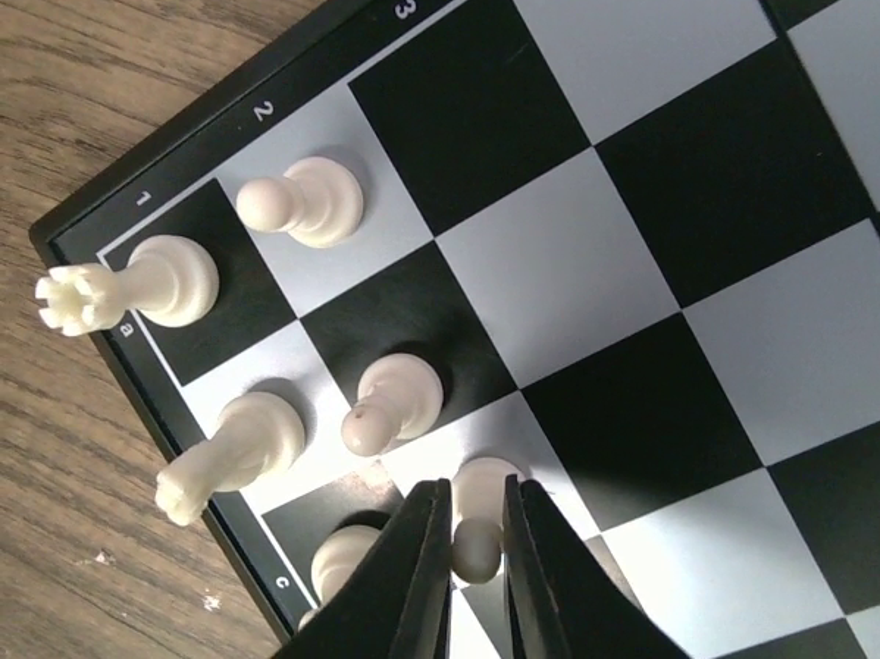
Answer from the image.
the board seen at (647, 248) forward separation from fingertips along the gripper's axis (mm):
20
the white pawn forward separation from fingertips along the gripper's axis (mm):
6
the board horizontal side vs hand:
right
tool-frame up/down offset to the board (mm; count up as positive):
+39
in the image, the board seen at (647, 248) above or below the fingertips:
above
